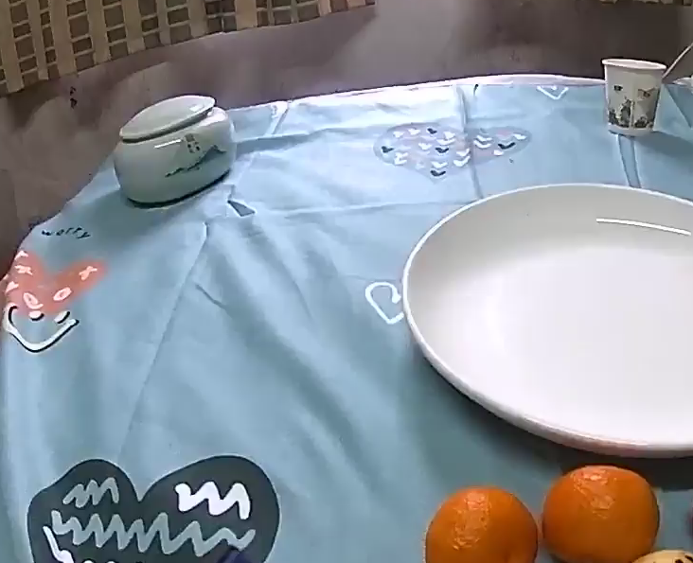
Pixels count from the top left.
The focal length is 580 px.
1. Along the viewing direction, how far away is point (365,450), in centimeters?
around 27.5 centimeters
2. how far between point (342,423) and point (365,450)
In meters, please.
around 0.023 meters
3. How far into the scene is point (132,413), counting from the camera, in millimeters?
around 328 millimeters
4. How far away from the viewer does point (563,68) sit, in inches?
around 46.5 inches
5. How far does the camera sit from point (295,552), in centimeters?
around 23.3 centimeters
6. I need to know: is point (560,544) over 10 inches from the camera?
nope
